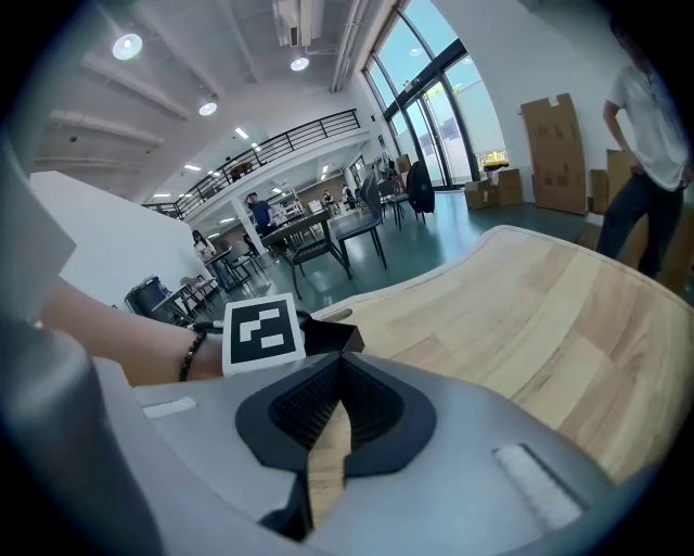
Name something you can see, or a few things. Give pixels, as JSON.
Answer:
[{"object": "beaded bracelet", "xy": [192, 353]}]

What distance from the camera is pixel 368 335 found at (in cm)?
31.0

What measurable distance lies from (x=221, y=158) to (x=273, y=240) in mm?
5977

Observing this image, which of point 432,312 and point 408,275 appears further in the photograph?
point 408,275

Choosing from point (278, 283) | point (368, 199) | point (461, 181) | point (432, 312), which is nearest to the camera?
point (432, 312)

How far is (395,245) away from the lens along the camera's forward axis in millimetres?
1755

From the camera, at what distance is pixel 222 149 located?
4004mm

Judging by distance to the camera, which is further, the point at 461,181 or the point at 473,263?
the point at 461,181

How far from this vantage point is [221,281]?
2863mm

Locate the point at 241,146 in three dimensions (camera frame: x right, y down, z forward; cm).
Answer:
(-349.5, -432.7, 412.8)

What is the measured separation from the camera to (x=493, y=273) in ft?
0.961

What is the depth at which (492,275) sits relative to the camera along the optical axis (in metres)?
0.290

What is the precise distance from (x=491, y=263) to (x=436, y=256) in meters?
1.044

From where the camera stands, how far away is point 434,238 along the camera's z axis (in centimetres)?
155.8

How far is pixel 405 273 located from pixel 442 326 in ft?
3.441

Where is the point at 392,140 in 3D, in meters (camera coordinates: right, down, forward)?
(1.326, -3.818, 3.825)

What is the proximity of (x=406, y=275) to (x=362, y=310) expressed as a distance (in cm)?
95.3

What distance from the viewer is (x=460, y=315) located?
0.256m
